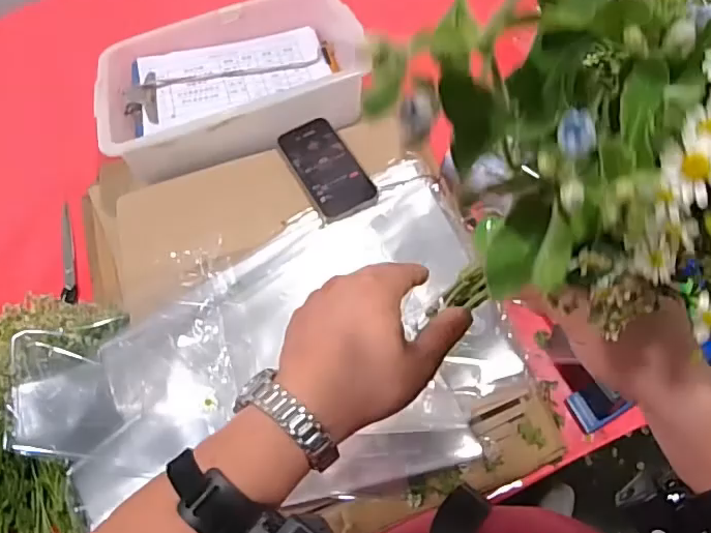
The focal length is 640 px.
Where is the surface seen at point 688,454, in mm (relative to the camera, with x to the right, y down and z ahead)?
(192, 111, 324)

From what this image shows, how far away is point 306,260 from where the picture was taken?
2.562ft

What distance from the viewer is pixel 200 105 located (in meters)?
0.927

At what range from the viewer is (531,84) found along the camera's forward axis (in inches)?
8.76

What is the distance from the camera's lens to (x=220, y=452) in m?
0.352

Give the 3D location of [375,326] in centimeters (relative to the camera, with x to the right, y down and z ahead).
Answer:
(1.2, 3.6, 38.3)

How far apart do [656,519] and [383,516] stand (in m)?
0.422

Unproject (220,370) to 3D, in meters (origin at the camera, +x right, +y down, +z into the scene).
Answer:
(-0.152, 0.117, 0.703)

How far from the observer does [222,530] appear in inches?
13.33

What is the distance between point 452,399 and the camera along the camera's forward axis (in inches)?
28.18

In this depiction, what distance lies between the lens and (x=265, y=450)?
348 millimetres

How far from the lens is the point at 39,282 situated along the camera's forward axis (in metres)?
0.886

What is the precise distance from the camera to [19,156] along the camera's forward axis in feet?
3.236
